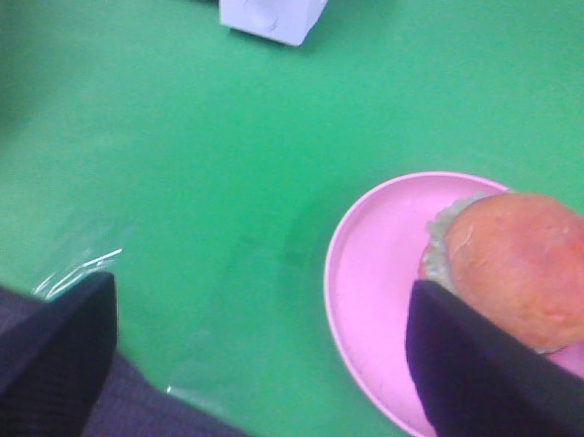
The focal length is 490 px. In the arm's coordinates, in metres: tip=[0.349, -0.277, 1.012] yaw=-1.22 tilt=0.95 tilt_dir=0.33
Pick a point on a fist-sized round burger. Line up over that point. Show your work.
Fist-sized round burger: pixel (515, 264)
Where the gripper would land: below the picture
Offset right in the picture: about 0.160 m
Offset up in the picture: about 0.085 m
Picture right, in the arm's axes = (cos(yaw), sin(yaw)) = (cos(-1.22), sin(-1.22)) = (0.344, -0.939)
Picture up, in the arm's axes = (-sin(yaw), cos(yaw)) = (0.939, 0.344)
Move = offset right * picture right + offset up * picture up = 0.160 * (0.344, -0.939) + 0.085 * (0.939, 0.344) = (0.135, -0.121) m
Target = tip + move = (0.349, -0.277) + (0.135, -0.121) = (0.484, -0.398) m
Distance to move = sqrt(0.135^2 + (-0.121)^2) = 0.181 m
Lined up before the move (within 0.02 m)? 0.181 >= 0.02, so no
